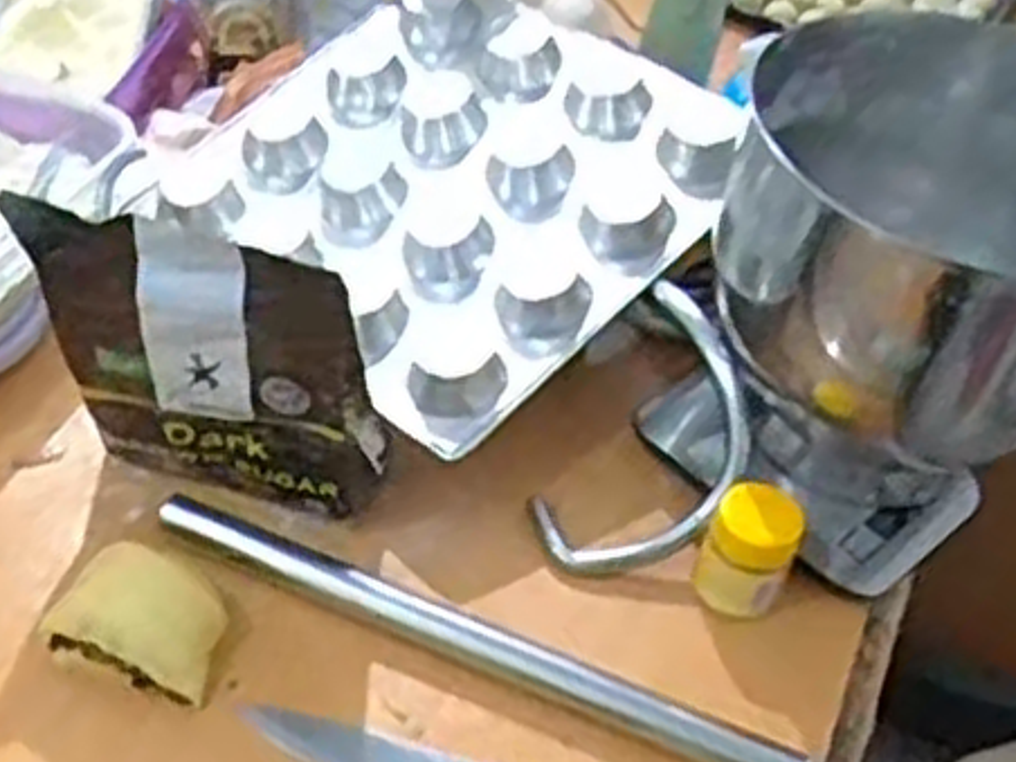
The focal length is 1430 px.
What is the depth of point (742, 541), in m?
0.74
